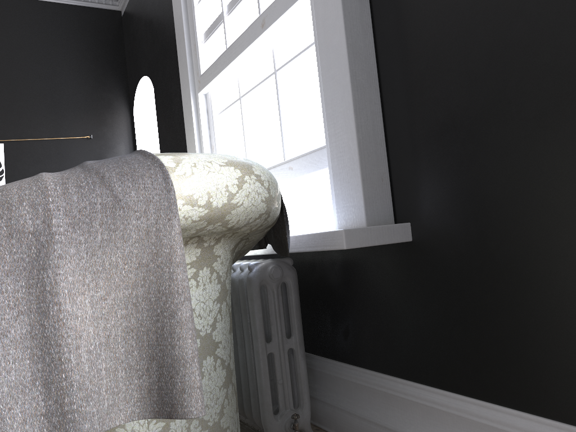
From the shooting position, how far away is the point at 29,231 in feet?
2.85

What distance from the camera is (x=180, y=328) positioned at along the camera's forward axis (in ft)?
3.24

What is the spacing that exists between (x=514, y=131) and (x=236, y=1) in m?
1.84

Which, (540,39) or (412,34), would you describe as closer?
(540,39)

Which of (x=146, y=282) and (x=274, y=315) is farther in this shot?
(x=274, y=315)

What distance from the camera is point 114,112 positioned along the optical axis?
17.1 feet

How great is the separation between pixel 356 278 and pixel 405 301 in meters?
0.29

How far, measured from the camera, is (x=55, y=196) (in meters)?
0.91

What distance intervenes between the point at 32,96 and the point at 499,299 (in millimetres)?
4796

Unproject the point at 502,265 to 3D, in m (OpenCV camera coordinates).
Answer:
(0.63, 0.12, 1.47)

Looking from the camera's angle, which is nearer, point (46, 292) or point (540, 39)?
point (46, 292)

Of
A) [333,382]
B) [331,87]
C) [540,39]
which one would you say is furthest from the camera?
[333,382]

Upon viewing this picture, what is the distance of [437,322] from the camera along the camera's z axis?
1.71 meters

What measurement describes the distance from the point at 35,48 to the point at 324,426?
179 inches

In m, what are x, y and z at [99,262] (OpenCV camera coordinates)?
(-0.36, 0.07, 0.94)

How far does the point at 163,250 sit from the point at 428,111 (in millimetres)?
1078

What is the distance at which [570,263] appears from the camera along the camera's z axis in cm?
129

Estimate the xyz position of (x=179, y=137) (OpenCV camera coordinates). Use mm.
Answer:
(-866, -704, 3967)

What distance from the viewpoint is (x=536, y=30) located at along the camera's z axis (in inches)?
52.0

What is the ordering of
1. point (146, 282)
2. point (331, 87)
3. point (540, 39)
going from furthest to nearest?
point (331, 87) > point (540, 39) > point (146, 282)

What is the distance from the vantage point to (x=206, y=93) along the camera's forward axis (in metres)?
3.22

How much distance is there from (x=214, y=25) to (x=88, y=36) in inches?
110

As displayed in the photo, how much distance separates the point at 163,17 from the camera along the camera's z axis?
407 centimetres
